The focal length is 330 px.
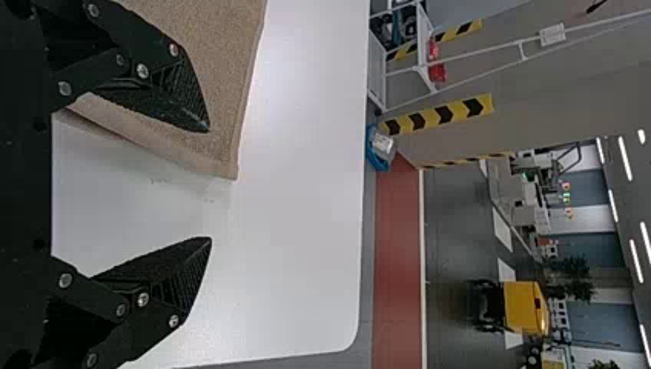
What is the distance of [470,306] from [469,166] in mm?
2092

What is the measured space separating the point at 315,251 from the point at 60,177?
0.28 m

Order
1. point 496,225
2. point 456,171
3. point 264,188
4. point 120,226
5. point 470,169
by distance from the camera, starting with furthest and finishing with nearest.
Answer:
1. point 496,225
2. point 470,169
3. point 456,171
4. point 264,188
5. point 120,226

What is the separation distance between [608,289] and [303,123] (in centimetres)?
1479.7

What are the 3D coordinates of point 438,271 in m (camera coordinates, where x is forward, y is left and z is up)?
(3.235, -1.049, -0.858)

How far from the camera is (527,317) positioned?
3866 millimetres

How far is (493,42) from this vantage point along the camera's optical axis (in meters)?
2.19

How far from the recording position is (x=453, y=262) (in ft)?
12.14

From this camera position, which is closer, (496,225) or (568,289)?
(496,225)

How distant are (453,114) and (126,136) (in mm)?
2239

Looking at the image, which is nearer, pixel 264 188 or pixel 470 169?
pixel 264 188

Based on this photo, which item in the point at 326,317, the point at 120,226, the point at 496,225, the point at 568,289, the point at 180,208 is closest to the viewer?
the point at 120,226

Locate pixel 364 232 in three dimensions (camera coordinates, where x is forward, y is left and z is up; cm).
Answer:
(218.8, -22.3, -32.6)

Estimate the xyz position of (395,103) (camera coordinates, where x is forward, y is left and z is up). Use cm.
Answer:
(247.1, -48.0, 58.7)

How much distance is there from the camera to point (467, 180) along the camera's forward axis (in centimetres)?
480.8

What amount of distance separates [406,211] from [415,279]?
1.836 feet

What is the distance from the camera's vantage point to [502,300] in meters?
4.16

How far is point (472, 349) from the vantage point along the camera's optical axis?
3.79m

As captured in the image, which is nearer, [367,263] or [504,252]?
[367,263]

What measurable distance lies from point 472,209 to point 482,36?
3.05 meters

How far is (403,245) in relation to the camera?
266.0 centimetres

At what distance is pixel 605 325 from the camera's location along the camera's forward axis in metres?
10.95

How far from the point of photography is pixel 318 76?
0.49 meters
